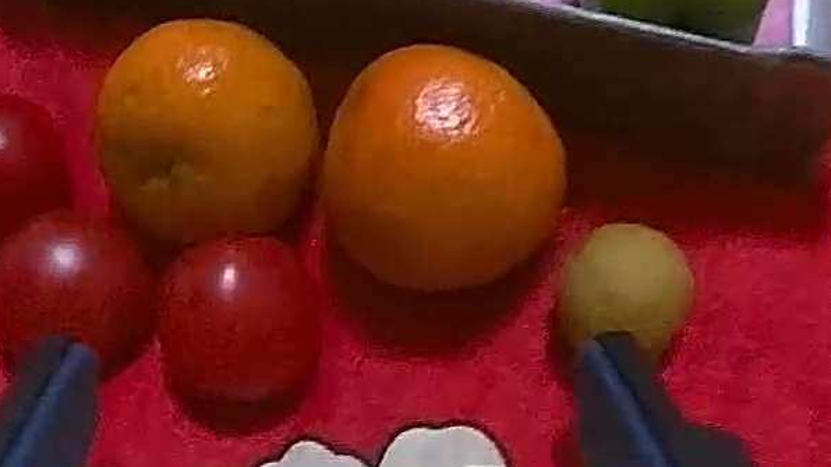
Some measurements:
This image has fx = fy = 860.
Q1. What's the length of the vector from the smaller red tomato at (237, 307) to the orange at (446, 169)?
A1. About 4 cm

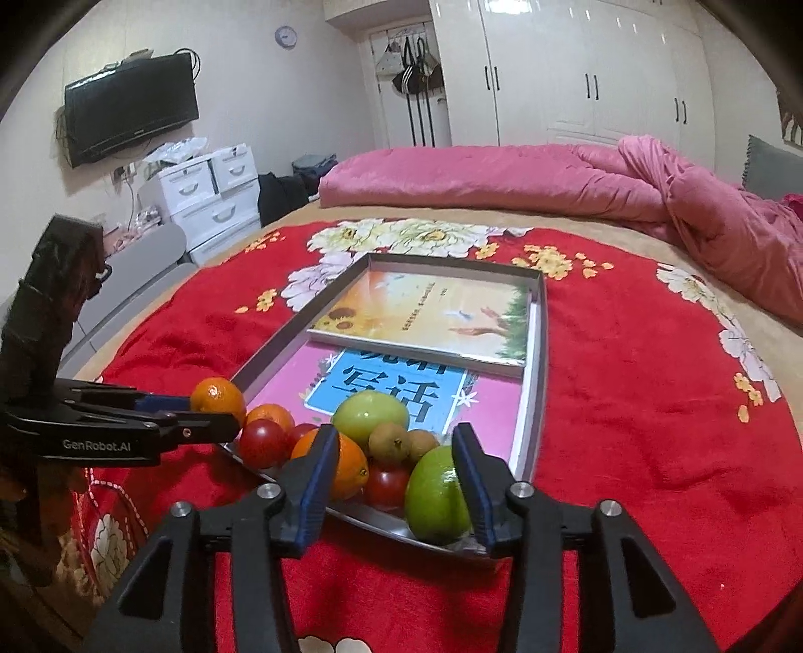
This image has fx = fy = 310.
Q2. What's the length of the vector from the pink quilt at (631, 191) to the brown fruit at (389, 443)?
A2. About 73 cm

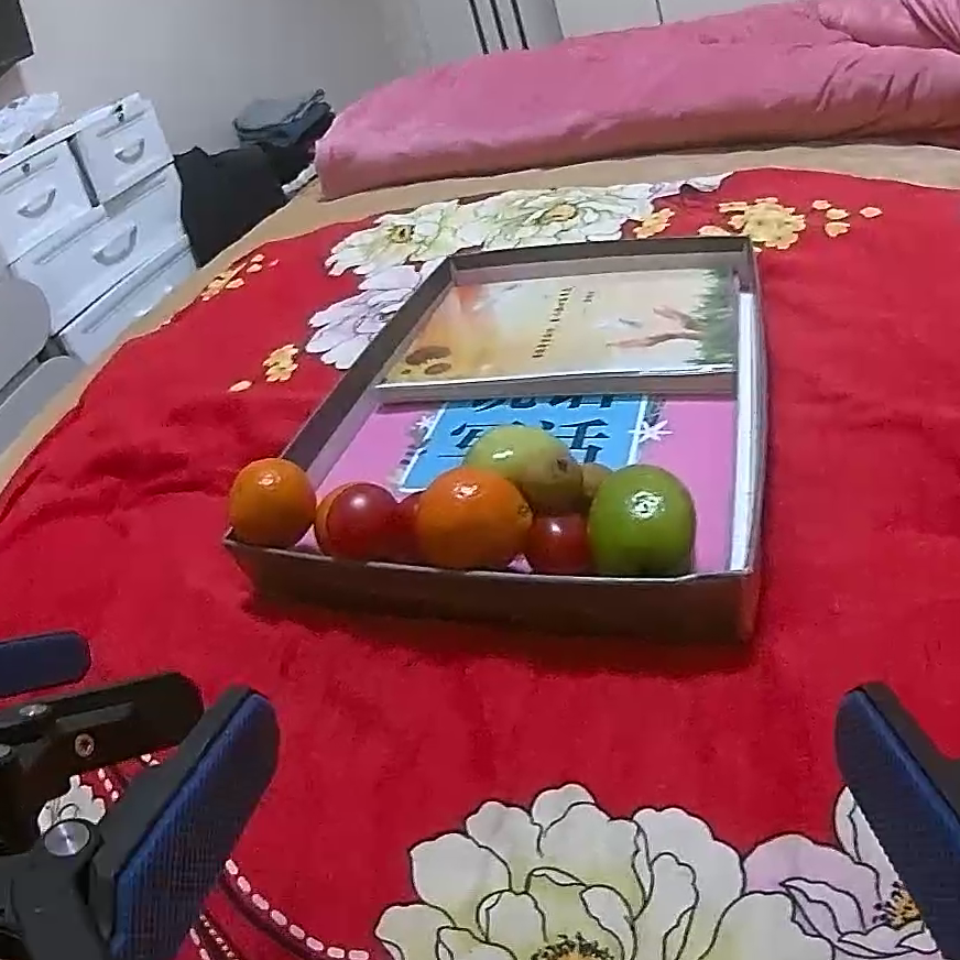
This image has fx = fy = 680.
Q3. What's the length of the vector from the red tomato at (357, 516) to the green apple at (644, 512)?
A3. About 11 cm

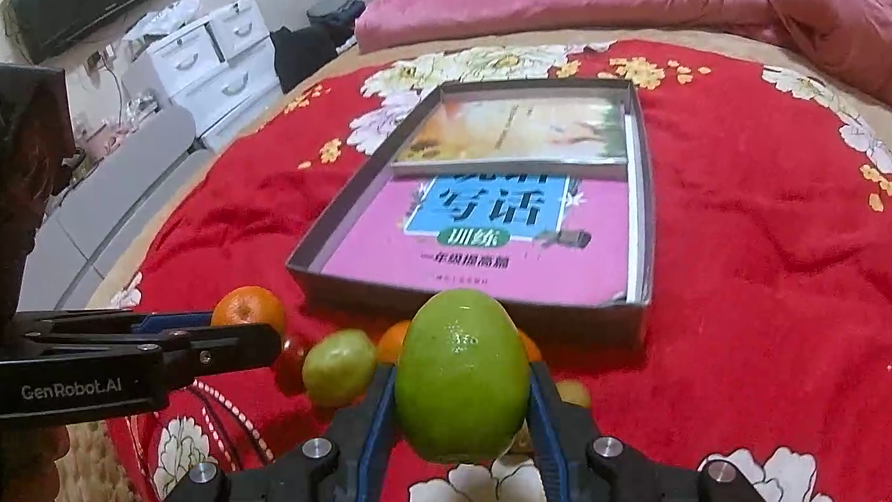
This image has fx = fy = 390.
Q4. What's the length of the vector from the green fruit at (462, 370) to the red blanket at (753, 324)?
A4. About 17 cm

